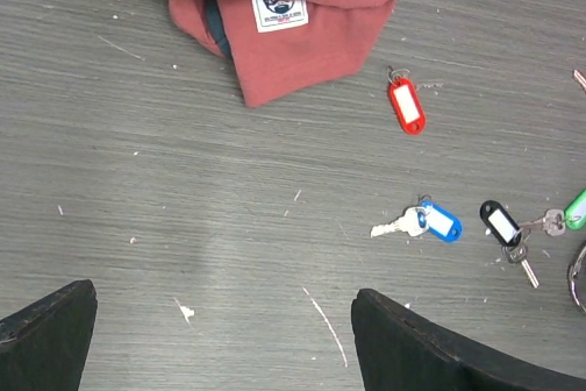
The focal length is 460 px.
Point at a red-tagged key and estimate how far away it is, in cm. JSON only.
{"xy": [404, 96], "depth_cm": 38.0}
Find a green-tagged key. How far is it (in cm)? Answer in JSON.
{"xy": [584, 206], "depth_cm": 42.0}
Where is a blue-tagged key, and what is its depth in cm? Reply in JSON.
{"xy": [444, 226], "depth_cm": 39.3}
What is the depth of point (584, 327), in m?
0.429
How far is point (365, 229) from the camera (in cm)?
38.2
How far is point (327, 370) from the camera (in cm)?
38.0
